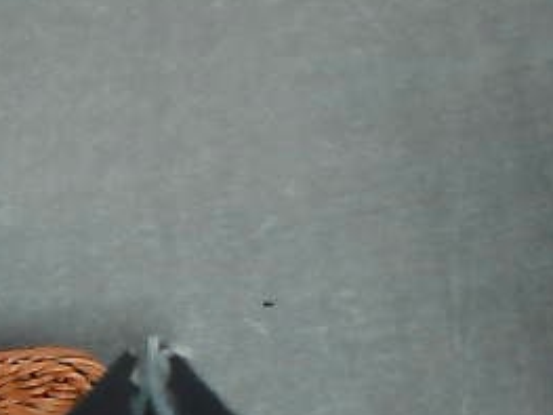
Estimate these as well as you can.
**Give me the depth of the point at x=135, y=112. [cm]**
Close to 55.0 cm.

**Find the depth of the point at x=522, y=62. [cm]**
56.2 cm, roughly.

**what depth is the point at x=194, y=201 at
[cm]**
The point at x=194, y=201 sits about 51.6 cm away.

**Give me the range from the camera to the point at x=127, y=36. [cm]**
Looks like 58.2 cm.

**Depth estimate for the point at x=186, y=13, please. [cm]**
I'd say 59.0 cm.

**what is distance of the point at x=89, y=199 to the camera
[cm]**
Estimated at 51.8 cm.

